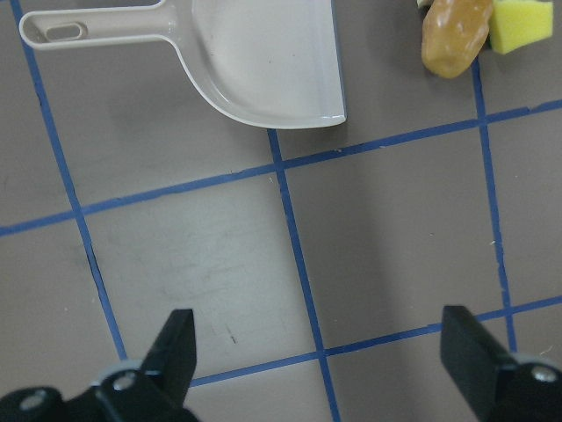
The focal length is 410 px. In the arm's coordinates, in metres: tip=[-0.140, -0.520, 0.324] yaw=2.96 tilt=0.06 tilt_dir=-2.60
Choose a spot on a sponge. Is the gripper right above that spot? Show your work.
Sponge: at (520, 22)
Where the gripper would land: (291, 197)
Offset right in the picture ≈ 0.238 m
Offset up in the picture ≈ 0.182 m
Picture right, in the arm's axes = (cos(yaw), sin(yaw)) = (cos(2.96), sin(2.96)) = (-0.984, 0.181)
Picture up, in the arm's axes = (-sin(yaw), cos(yaw)) = (-0.181, -0.984)
Move = offset right × picture right + offset up × picture up = 0.238 × (-0.984, 0.181) + 0.182 × (-0.181, -0.984) = (-0.267, -0.136) m
New position = tip + move = (-0.140, -0.520) + (-0.267, -0.136) = (-0.407, -0.656) m
Length of the move = √((-0.267)² + (-0.136)²) = 0.300 m
Lined up (within 0.02 m)? 0.300 ≥ 0.02, so no
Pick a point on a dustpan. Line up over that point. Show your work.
Dustpan: at (258, 57)
Where the gripper would land: (291, 197)
Offset right in the picture ≈ -0.033 m
Offset up in the picture ≈ 0.154 m
Picture right, in the arm's axes = (cos(yaw), sin(yaw)) = (cos(2.96), sin(2.96)) = (-0.984, 0.181)
Picture up, in the arm's axes = (-sin(yaw), cos(yaw)) = (-0.181, -0.984)
Move = offset right × picture right + offset up × picture up = -0.033 × (-0.984, 0.181) + 0.154 × (-0.181, -0.984) = (0.005, -0.158) m
New position = tip + move = (-0.140, -0.520) + (0.005, -0.158) = (-0.135, -0.678) m
Length of the move = √(0.005² + (-0.158)²) = 0.158 m
Lined up before the move (within 0.02 m)? 0.158 ≥ 0.02, so no
